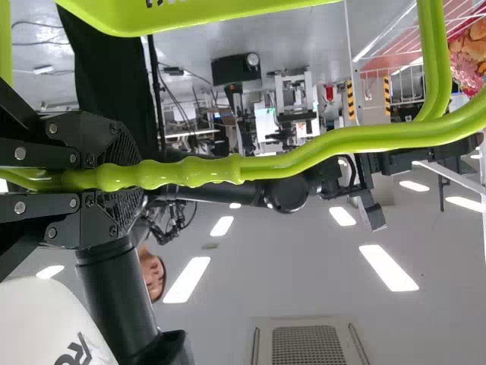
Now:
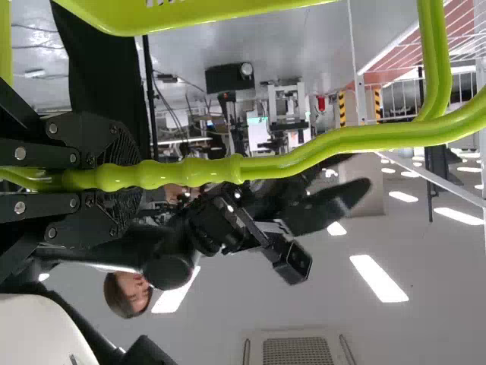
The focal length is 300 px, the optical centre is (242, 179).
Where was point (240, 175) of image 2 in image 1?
moved
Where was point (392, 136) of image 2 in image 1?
moved
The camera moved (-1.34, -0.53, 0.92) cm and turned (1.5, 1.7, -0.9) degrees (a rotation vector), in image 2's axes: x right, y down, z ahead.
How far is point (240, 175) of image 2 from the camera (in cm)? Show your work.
In image 1: it moved, so can't triangulate
Depth ≈ 14.3 cm
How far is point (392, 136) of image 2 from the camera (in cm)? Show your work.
In image 1: it moved, so can't triangulate
Depth ≈ 13.0 cm
